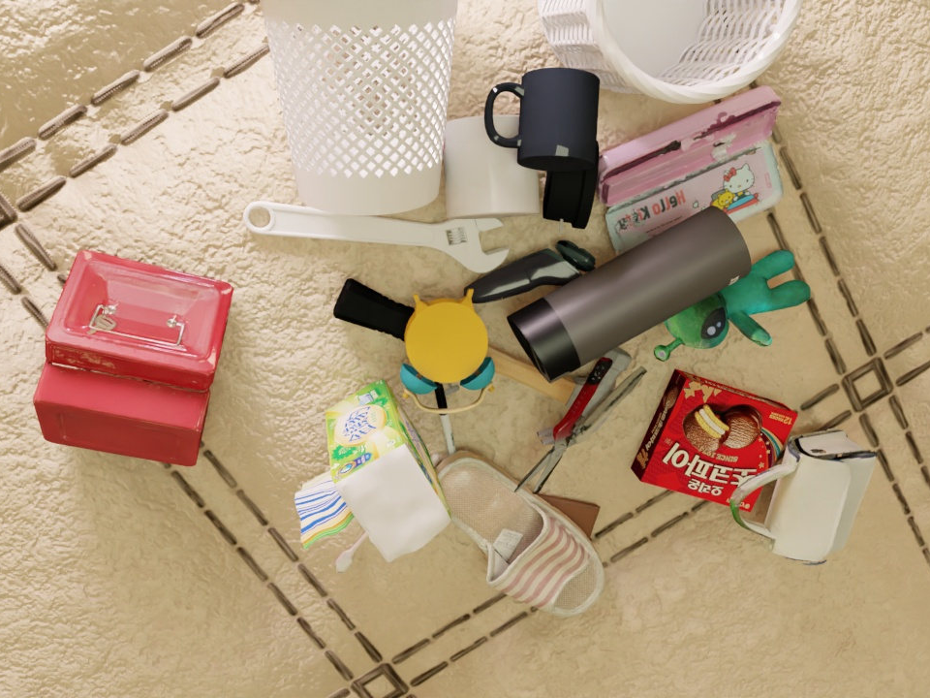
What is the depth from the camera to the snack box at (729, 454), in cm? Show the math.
Edge pixels: (652, 418), (779, 460)
Physical size parallel to the image plane ≈ 15.8 cm
Size in pixels = sqrt((779 - 652)^2 + (460 - 418)^2) = 134 px
Focal length ≈ 890 px
Depth = focal length * physical size / size in pixels = 890 * 15.8 / 134 = 104.9 cm
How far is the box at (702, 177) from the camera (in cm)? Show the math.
Edge pixels: (599, 195), (775, 120)
Physical size parallel to the image plane ≈ 20.2 cm
Size in pixels = sqrt((775 - 599)^2 + (195 - 120)^2) = 191 px
Depth = focal length * physical size / size in pixels = 890 * 20.2 / 191 = 94.1 cm
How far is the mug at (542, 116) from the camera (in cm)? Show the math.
Edge pixels: (486, 120), (597, 120)
Physical size parallel to the image plane ≈ 10.0 cm
Size in pixels = 597 - 486 = 111 px
Depth = focal length * physical size / size in pixels = 890 * 10.0 / 111 = 80.2 cm
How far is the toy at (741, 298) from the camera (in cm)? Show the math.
Edge pixels: (653, 355), (794, 263)
Physical size parallel to the image plane ≈ 18.6 cm
Size in pixels = sqrt((794 - 653)^2 + (355 - 263)^2) = 168 px
Depth = focal length * physical size / size in pixels = 890 * 18.6 / 168 = 98.5 cm
